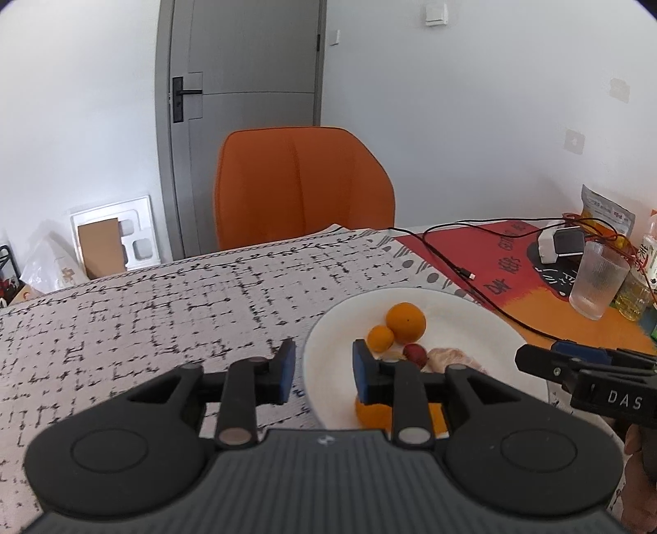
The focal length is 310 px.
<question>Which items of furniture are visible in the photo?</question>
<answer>A table and a chair.</answer>
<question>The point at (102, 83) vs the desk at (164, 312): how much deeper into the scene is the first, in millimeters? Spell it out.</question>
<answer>six hundred thirty millimetres</answer>
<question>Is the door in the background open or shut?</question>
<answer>The door is shut.</answer>
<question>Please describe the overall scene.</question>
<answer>A black robotic gripper is positioned in front of a table covered with a patterned cloth, on which a white plate holds several pieces of fruit. An orange chair stands on the far side of the table, with a grey door and white walls behind it. Cables, a clear cup and assorted items lie on a red and orange mat to the right.</answer>
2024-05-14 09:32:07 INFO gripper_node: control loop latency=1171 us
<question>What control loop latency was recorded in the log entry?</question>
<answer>1171 us</answer>
